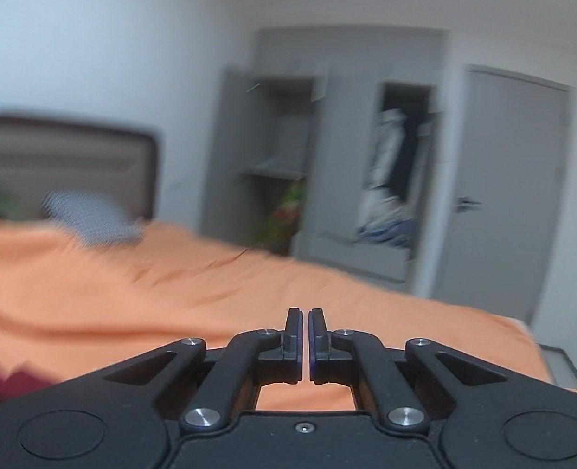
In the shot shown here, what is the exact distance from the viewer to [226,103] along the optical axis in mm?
2827

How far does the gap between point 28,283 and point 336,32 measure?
2.91m

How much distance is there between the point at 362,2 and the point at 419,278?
2.44 m

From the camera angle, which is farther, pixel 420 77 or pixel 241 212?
pixel 241 212

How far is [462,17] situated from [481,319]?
2447 millimetres

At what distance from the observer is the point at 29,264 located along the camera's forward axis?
713 millimetres

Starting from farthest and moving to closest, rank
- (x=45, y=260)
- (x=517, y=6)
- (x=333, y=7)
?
1. (x=333, y=7)
2. (x=517, y=6)
3. (x=45, y=260)

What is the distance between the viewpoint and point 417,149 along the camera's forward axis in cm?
259.5

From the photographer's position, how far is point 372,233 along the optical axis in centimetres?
271.4

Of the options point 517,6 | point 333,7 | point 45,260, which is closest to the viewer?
point 45,260

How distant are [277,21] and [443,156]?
198.5cm

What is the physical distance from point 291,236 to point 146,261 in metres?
1.83

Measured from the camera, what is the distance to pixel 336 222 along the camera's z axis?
110.70 inches

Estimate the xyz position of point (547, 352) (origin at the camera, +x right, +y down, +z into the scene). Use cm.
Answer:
(204.7, 95.0, 207.2)

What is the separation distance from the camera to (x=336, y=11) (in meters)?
2.62

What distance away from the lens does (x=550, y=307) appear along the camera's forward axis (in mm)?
2140

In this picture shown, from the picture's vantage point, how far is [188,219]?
272.6 centimetres

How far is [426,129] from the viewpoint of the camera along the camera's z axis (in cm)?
253.4

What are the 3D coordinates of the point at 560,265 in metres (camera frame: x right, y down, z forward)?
(2.108, 0.239, 2.082)

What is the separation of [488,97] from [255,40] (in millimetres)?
2165

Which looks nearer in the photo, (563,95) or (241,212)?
(563,95)

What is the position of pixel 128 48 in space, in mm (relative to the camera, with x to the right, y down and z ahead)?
(-1061, -1210, 1849)
